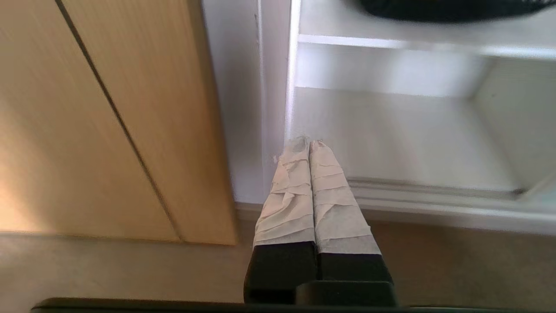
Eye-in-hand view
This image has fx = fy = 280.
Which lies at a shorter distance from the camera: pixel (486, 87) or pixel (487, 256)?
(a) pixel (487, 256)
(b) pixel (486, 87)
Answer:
(a)
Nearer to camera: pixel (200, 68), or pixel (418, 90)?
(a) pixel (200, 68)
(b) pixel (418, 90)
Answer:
(a)
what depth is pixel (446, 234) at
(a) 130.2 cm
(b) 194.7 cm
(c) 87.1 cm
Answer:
(c)
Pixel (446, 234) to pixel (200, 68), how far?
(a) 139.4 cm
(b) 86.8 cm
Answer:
(b)
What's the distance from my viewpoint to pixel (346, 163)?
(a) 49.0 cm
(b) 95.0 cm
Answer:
(b)
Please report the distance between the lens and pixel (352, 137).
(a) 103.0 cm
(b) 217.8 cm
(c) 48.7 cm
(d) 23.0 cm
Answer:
(a)
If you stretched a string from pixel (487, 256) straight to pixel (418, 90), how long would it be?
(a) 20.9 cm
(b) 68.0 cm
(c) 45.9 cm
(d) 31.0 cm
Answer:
(b)
